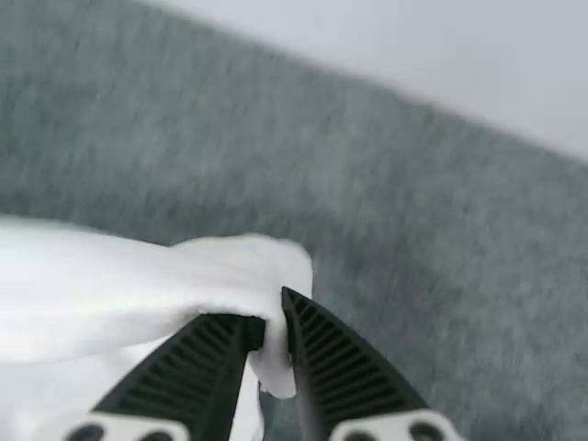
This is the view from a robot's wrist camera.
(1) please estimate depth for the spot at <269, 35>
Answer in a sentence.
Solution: I'd say 309 millimetres.
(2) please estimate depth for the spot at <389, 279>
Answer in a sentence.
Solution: I'd say 285 millimetres.
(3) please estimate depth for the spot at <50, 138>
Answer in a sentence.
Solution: I'd say 255 millimetres.
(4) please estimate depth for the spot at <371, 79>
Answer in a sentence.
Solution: I'd say 323 millimetres.
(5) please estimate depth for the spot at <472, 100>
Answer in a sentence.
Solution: I'd say 323 millimetres.
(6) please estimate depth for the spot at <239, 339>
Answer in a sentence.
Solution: I'd say 104 millimetres.
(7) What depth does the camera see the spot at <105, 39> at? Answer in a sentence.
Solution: I'd say 281 millimetres.
